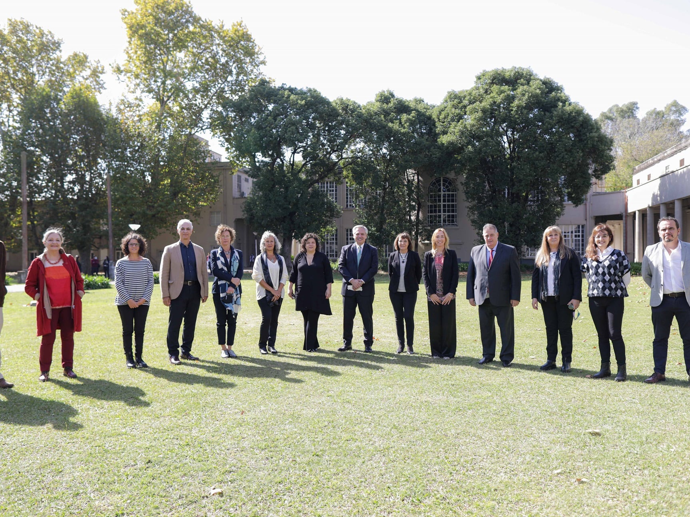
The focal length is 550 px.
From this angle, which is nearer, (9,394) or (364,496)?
(364,496)

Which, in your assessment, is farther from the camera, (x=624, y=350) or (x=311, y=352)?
(x=311, y=352)

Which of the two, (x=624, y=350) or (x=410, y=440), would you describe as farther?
(x=624, y=350)

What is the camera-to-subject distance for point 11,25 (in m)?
37.5

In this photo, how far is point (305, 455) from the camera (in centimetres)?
408

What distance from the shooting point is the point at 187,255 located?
771 cm

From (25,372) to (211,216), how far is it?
4039 centimetres

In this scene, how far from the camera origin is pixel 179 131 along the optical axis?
39.3 meters

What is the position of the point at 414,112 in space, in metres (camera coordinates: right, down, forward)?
(4.54, -9.66, 36.33)

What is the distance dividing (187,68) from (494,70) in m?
21.2

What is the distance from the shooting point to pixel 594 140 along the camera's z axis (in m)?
32.3

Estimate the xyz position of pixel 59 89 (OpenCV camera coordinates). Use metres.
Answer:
(-20.30, -12.00, 38.46)

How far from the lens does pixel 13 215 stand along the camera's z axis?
3809 centimetres

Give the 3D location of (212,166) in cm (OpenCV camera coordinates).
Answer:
(-1037, -724, 4273)

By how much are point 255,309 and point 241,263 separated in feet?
22.8

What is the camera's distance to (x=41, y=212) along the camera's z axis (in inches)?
1475

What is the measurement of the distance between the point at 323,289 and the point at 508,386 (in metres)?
3.36

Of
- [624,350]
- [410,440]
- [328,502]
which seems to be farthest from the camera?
[624,350]

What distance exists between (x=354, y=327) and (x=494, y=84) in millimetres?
28227

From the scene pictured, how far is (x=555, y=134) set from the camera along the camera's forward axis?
3266 centimetres

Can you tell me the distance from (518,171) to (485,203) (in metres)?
3.51

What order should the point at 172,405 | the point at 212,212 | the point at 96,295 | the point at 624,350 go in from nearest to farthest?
the point at 172,405
the point at 624,350
the point at 96,295
the point at 212,212

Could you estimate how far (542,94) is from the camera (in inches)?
1311
